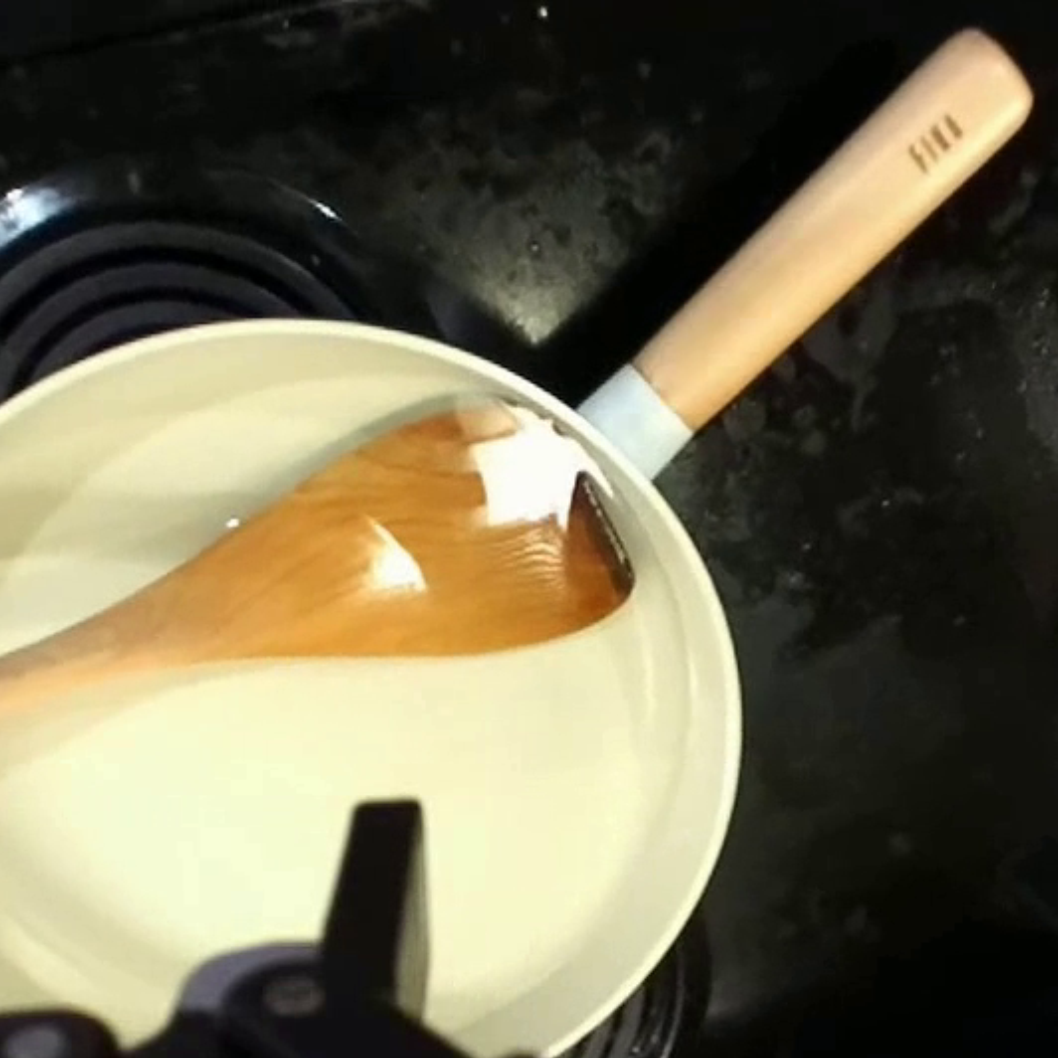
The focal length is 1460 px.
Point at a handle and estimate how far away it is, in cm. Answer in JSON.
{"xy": [951, 116], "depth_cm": 43.3}
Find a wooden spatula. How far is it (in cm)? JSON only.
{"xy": [438, 549], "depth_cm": 46.9}
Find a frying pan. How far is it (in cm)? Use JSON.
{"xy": [94, 842], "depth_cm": 51.9}
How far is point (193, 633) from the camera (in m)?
0.454
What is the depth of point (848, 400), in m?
0.511
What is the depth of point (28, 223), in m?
0.448
